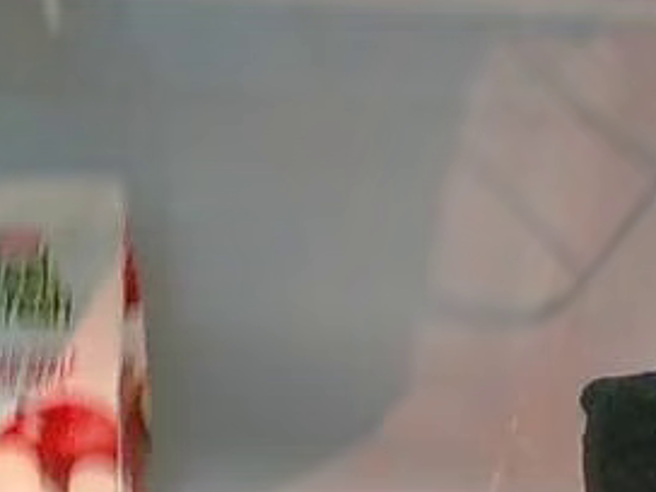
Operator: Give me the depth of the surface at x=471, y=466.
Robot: 15.3 in.
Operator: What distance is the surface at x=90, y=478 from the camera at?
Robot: Maybe 12.1 in.
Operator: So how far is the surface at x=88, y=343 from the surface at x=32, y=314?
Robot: About 0.8 in.
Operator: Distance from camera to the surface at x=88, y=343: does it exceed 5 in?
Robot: yes
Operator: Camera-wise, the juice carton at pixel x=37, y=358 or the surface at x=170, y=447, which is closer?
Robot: The juice carton at pixel x=37, y=358 is nearer the lens.
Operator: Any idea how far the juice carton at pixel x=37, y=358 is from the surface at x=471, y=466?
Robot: Somewhere around 7.0 in.
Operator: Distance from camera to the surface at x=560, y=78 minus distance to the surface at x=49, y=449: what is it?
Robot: The surface at x=560, y=78 is 2.6 in farther back.
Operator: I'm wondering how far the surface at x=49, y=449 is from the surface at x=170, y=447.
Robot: Roughly 2.9 in in a straight line.
